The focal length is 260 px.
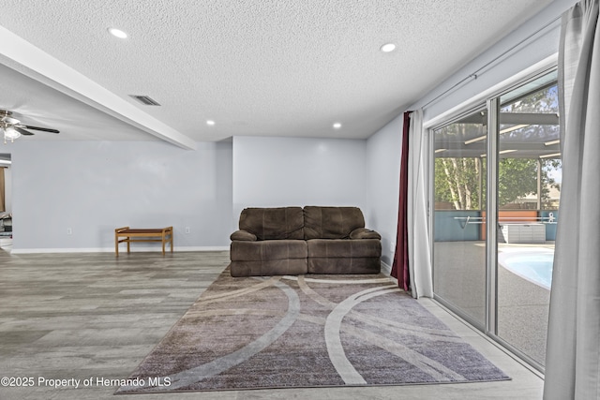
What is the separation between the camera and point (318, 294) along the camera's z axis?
321 centimetres

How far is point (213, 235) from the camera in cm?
585

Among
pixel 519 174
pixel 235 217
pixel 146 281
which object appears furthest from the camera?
pixel 235 217

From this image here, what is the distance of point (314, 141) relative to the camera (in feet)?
17.9

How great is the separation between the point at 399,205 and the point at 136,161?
5.44 m

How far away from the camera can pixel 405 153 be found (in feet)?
10.9

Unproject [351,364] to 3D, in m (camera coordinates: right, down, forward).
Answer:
(0.36, 1.16, 1.86)

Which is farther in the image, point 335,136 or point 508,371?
point 335,136

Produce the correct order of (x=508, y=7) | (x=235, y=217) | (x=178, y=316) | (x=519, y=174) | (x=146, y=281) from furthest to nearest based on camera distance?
(x=235, y=217)
(x=146, y=281)
(x=178, y=316)
(x=519, y=174)
(x=508, y=7)

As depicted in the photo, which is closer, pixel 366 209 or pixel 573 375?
pixel 573 375

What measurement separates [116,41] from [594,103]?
115 inches

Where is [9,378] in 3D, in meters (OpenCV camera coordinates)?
(-1.89, 1.17, 1.73)

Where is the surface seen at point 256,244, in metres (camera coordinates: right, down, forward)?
(-0.66, 0.67, 4.00)

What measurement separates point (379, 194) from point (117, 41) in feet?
13.3

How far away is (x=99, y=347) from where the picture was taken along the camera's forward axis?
2100 mm

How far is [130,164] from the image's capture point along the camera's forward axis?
573 cm

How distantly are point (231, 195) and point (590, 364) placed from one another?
18.2 feet

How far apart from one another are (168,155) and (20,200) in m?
3.21

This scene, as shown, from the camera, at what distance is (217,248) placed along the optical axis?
19.1ft

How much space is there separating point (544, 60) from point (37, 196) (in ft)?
26.9

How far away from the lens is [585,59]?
126cm

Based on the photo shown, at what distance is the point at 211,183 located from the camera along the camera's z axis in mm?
5836

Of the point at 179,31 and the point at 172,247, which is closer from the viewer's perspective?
the point at 179,31
